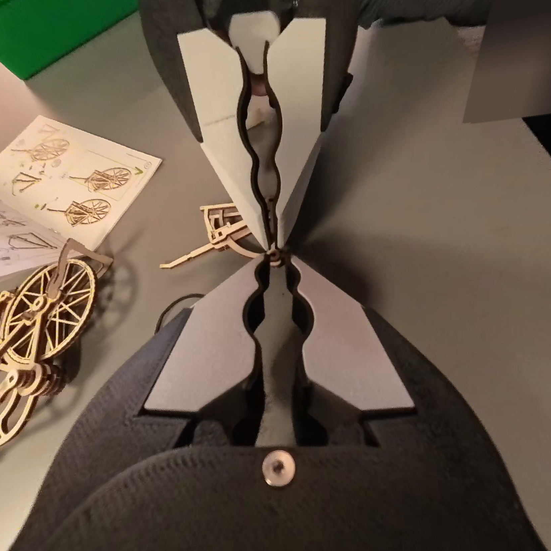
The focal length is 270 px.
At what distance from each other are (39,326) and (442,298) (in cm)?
22.6

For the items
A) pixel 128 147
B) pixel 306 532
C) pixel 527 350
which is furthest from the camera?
pixel 128 147

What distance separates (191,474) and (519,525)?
0.058 metres

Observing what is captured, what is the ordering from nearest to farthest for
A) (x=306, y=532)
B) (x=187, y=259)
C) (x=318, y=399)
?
(x=306, y=532)
(x=318, y=399)
(x=187, y=259)

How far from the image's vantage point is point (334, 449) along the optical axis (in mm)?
52

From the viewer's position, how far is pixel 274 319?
0.502ft

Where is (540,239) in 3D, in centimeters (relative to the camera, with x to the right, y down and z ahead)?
(14.2, -1.9, 14.1)

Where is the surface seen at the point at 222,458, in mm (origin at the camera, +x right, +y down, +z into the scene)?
(-10, 35, 50)

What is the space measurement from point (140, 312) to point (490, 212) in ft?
0.713

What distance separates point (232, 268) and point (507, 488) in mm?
148

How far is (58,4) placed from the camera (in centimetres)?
27.4

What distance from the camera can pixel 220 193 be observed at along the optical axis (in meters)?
0.195

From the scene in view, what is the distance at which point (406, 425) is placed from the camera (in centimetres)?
5.9

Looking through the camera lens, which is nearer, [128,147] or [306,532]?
[306,532]

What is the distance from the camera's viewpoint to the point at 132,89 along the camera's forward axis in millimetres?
259

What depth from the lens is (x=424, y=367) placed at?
7.3 cm

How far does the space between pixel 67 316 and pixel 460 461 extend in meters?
0.204

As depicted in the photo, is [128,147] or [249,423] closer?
[249,423]

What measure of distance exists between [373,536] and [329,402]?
0.027 m

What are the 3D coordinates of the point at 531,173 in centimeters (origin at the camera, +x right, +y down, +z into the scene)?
(15.0, -6.0, 15.6)

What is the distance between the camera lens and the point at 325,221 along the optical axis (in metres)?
0.170

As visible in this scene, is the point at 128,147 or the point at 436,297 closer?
the point at 436,297

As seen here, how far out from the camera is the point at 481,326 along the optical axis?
0.131m
